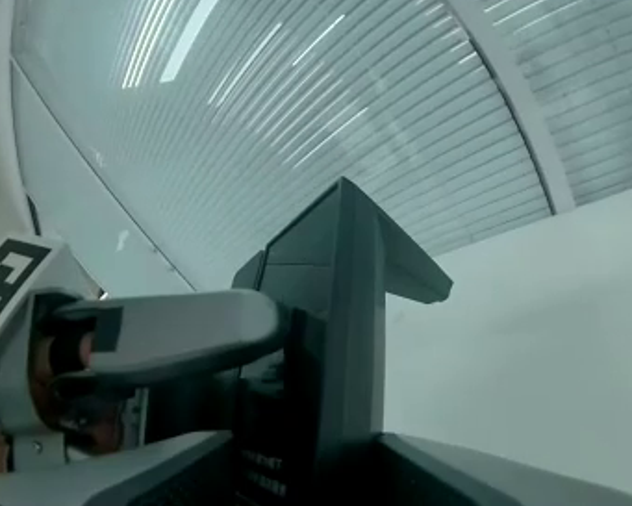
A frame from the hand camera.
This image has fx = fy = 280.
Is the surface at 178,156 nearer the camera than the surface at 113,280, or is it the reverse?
The surface at 178,156.
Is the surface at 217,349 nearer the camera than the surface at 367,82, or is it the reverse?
The surface at 217,349.
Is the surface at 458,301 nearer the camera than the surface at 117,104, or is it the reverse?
The surface at 458,301.
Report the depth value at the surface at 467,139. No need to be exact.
Roughly 42 centimeters.
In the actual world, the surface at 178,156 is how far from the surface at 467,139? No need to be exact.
Roughly 68 centimeters.
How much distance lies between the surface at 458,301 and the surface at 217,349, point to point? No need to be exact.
Roughly 37 centimeters.
